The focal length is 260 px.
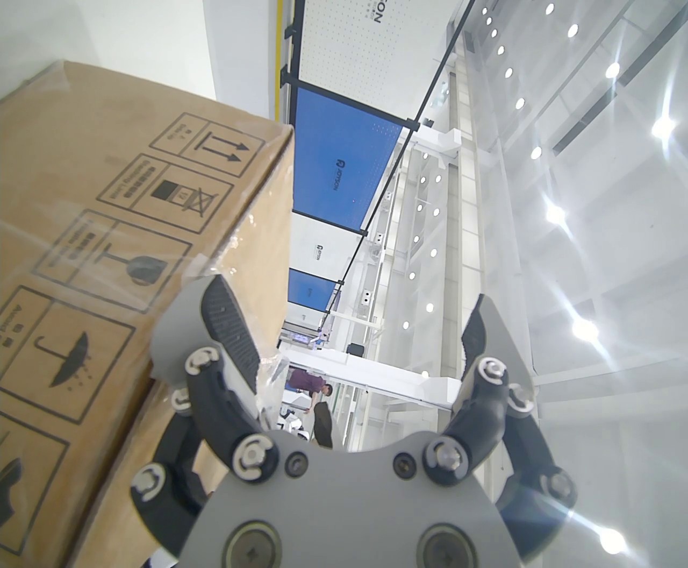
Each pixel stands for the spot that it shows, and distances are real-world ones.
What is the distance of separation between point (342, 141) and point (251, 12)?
1.131 metres

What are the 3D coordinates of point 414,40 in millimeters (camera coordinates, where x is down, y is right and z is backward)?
(-1595, 414, -1589)

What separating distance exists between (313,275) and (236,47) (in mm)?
3082

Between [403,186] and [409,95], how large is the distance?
796.2 centimetres

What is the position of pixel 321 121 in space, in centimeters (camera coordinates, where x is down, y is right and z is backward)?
(-140.7, -25.6, -218.4)

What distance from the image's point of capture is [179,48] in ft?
0.764

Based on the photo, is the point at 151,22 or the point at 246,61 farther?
the point at 246,61

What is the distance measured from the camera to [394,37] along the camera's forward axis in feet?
5.258

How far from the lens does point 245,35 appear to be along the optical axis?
1.310 metres

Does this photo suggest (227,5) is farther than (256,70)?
No

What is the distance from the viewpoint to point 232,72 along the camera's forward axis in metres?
1.343

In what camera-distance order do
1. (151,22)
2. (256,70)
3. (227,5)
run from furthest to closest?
(256,70) > (227,5) > (151,22)

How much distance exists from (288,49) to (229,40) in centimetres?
84.8

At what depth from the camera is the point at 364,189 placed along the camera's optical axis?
2660 mm

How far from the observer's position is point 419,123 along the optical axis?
203.0 centimetres

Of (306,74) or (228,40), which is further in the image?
(306,74)

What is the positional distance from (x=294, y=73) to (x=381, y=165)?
1.008 m

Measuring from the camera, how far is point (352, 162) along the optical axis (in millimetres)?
2425

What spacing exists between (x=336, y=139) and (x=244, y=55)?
39.86 inches

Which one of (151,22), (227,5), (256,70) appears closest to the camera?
(151,22)

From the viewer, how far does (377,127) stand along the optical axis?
212.1 cm

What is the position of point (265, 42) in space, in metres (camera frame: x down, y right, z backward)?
(-1.512, -0.539, -1.523)

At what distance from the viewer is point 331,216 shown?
308.5 cm
